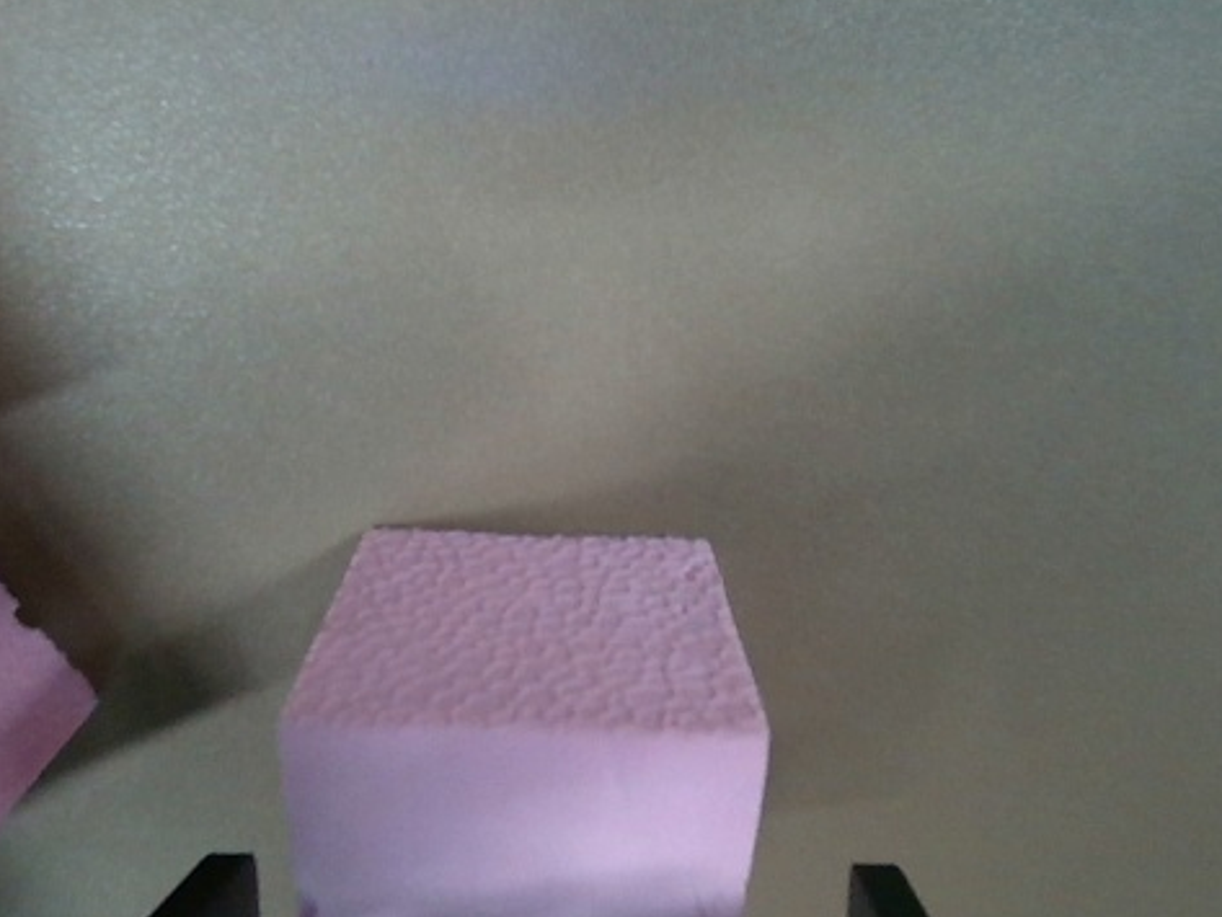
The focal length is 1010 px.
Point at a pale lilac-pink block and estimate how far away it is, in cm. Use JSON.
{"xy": [525, 742], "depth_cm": 12.3}
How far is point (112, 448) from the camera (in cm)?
16.5
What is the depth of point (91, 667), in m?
0.180
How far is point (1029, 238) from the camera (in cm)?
15.7
